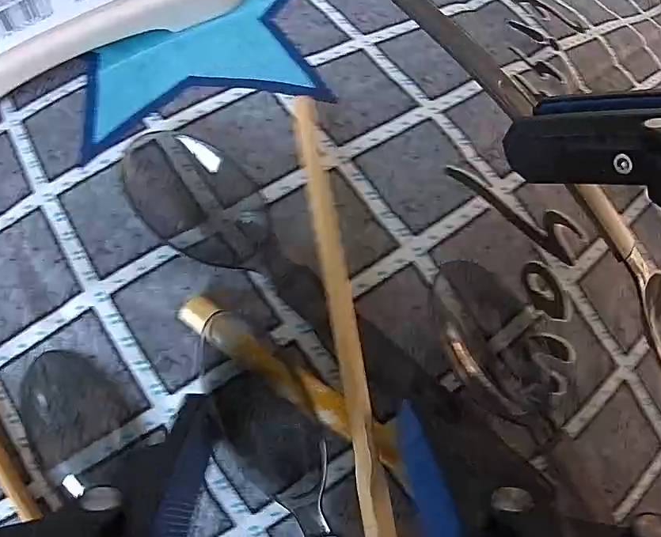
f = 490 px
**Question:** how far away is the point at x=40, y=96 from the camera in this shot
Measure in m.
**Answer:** 0.148

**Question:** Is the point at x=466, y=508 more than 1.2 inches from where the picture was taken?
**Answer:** Yes.

